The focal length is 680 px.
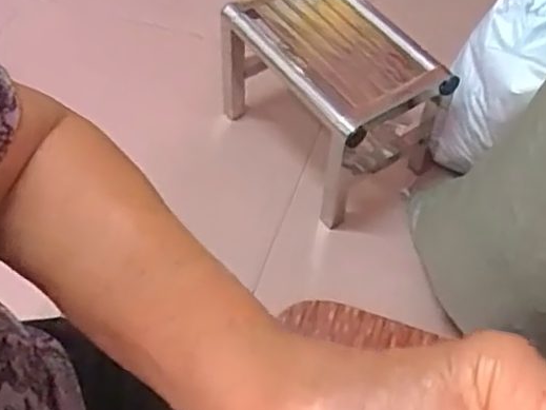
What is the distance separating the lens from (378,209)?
39.56 inches

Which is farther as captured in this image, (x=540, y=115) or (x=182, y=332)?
(x=540, y=115)

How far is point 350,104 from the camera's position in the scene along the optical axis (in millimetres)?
860

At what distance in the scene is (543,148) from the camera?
567 millimetres

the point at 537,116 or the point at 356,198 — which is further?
the point at 356,198

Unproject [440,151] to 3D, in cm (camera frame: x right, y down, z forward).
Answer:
(25.1, -8.1, 99.8)

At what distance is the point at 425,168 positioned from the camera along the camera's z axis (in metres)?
1.05

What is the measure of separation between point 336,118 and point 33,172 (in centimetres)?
56.9

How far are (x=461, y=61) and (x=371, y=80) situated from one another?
0.469 ft

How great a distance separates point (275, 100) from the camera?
3.552ft

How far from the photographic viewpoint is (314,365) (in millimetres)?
198

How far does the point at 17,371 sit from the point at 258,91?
76.7 cm

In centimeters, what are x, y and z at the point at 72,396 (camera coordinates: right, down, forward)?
(-11.6, 11.1, 41.4)

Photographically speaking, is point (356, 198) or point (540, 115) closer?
point (540, 115)

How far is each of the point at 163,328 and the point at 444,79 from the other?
0.72m

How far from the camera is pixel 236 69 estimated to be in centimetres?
105.1

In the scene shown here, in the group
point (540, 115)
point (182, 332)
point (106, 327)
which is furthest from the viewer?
point (540, 115)

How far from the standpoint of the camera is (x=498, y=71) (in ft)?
2.73

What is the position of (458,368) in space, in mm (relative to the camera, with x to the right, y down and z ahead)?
(51, 44, 186)

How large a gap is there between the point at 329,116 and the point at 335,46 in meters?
0.14

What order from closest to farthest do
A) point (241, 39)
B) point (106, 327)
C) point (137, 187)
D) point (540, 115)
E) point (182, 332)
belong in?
point (182, 332), point (106, 327), point (137, 187), point (540, 115), point (241, 39)

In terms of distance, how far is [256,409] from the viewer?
0.20 m

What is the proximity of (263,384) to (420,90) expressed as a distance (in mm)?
730
